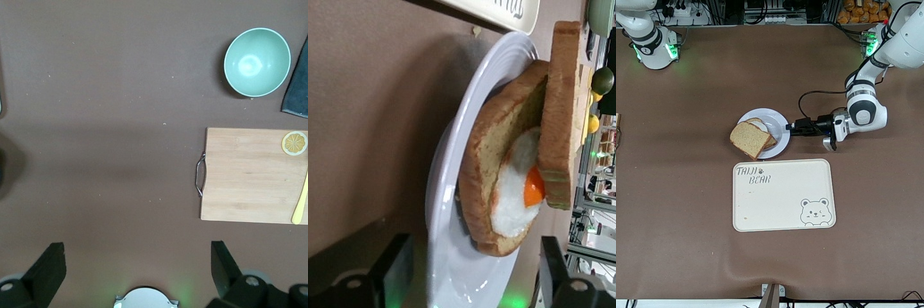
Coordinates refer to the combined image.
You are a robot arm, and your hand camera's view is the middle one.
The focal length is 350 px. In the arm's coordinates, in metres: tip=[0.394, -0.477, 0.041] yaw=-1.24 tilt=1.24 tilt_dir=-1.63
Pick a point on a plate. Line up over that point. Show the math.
Plate: at (444, 210)
Spot straight below the gripper: (444, 254)
Error right in the image ≈ 0.000 m
Error up in the image ≈ 0.028 m
Image right, in the arm's axes = (cos(yaw), sin(yaw)) = (cos(-1.24), sin(-1.24)) = (0.325, -0.946)
Image up, in the arm's axes = (-sin(yaw), cos(yaw)) = (0.946, 0.325)
Move = error right · image right + error up · image up = 0.000 · (0.325, -0.946) + 0.028 · (0.946, 0.325) = (0.026, 0.009) m
Goal = tip + move = (0.394, -0.477) + (0.026, 0.009) = (0.420, -0.468) m
Length of the move = √(0.026² + 0.009²) = 0.028 m
Lined up before the move (within 0.02 m)? 0.028 ≥ 0.02, so no
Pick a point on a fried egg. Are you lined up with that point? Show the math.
Fried egg: at (518, 191)
Spot straight below the gripper: (444, 254)
Error right in the image ≈ 0.090 m
Error up in the image ≈ -0.021 m (measured in the arm's xy plane; from this camera angle, the point appears above the landing spot)
Image right, in the arm's axes = (cos(yaw), sin(yaw)) = (cos(-1.24), sin(-1.24)) = (0.325, -0.946)
Image up, in the arm's axes = (-sin(yaw), cos(yaw)) = (0.946, 0.325)
Move = error right · image right + error up · image up = 0.090 · (0.325, -0.946) + (-0.021) · (0.946, 0.325) = (0.009, -0.092) m
Goal = tip + move = (0.394, -0.477) + (0.009, -0.092) = (0.403, -0.569) m
Length of the move = √(0.009² + (-0.092)²) = 0.092 m
Lined up (within 0.02 m)? 0.092 ≥ 0.02, so no
